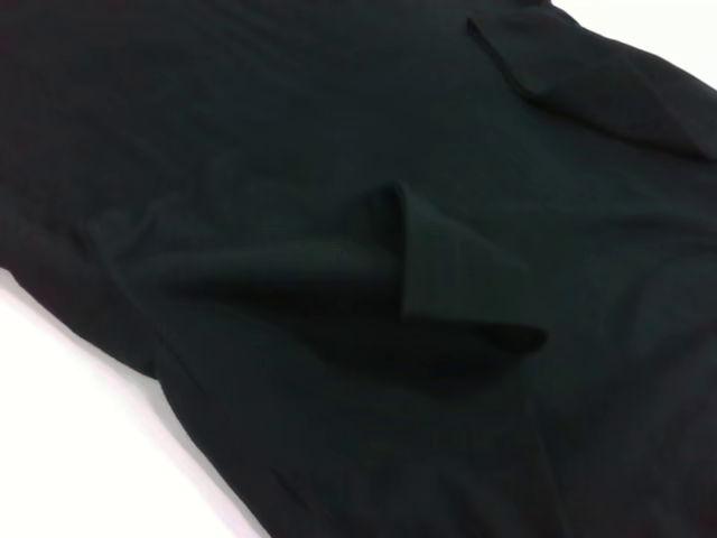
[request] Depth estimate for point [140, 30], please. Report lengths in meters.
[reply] The camera is 0.386m from point [140, 30].
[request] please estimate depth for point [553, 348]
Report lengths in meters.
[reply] It's roughly 0.282m from the lens.
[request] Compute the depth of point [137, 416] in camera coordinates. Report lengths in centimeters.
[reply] The depth is 22.5cm.
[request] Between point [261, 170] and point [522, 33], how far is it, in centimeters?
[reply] Best guess: 23.1cm.
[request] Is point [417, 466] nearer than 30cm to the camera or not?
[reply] Yep
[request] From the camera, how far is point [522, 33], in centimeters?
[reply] Approximately 45.5cm.
